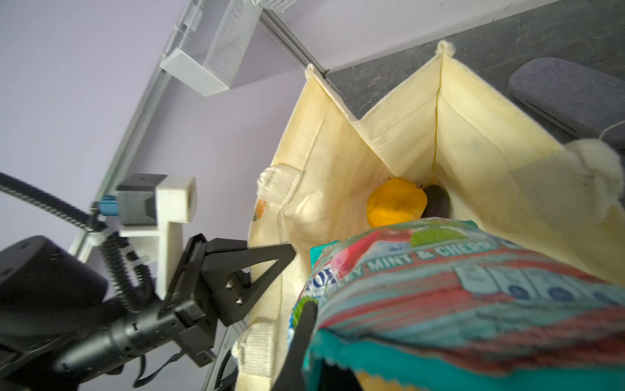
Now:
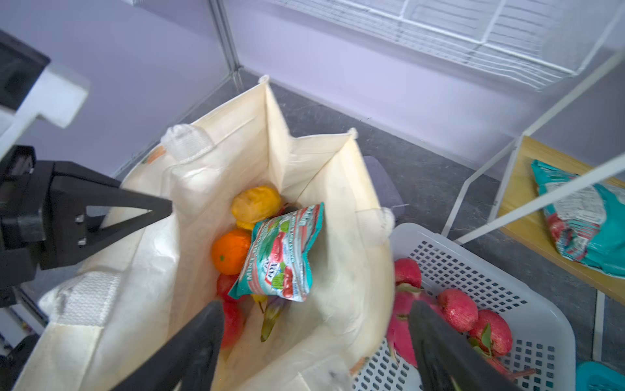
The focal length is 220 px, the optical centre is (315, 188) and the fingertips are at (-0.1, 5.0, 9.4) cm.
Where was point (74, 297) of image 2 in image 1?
[248, 348]
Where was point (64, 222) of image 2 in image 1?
[220, 291]
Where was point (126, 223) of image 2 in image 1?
[264, 275]
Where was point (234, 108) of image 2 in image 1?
[299, 124]
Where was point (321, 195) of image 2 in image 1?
[449, 162]
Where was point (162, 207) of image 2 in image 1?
[285, 253]
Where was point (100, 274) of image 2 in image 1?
[260, 325]
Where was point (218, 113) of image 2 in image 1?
[287, 138]
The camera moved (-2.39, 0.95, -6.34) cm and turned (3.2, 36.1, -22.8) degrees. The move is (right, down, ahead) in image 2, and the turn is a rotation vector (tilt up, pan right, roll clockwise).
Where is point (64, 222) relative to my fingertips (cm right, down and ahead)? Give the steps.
Match in image 1: (220, 291)
Lens distortion: small
With the camera's turn undone = (220, 291) rotated by (-3.2, -36.1, 22.8) degrees = (-166, 278)
Shift in x = -166 - 64 = -230 px
Pixels from centre = -166 - 315 = -481 px
Depth = (focal length * move right - pixels from centre * move ahead) / shift = (220 * (-2.39) - (-481) * (-6.34)) / (-230) = (-525.8 - 3049.54) / (-230) = -3575.34 / (-230) = 15.5 cm
Right of the camera ≈ -17.8 cm
Down from the camera ≈ 2.2 cm
From the fingertips = (right, down, depth) - fingertips = (-17.8, 2.2, 15.5) - (-0.1, 5.0, 9.4) = (-17.7, -2.8, 6.1) cm
Would closing now pinch that exact spot? no
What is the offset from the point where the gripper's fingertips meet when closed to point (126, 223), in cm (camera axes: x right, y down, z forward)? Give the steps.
Match in image 1: (264, 275)
Lens distortion: small
With the camera's turn undone = (264, 275) rotated by (-3.2, -36.1, 22.8) degrees = (-5, 263)
Shift in x = -5 - 126 = -131 px
Pixels from centre = -5 - 315 = -320 px
Depth = (focal length * move right - pixels from centre * move ahead) / shift = (220 * (-2.39) - (-320) * (-6.34)) / (-131) = (-525.8 - 2028.8) / (-131) = -2554.6 / (-131) = 19.5 cm
Right of the camera ≈ -16.9 cm
Down from the camera ≈ 2.9 cm
From the fingertips = (right, down, depth) - fingertips = (-16.9, 2.9, 19.5) - (-0.1, 5.0, 9.4) = (-16.8, -2.1, 10.1) cm
Would closing now pinch that exact spot? no
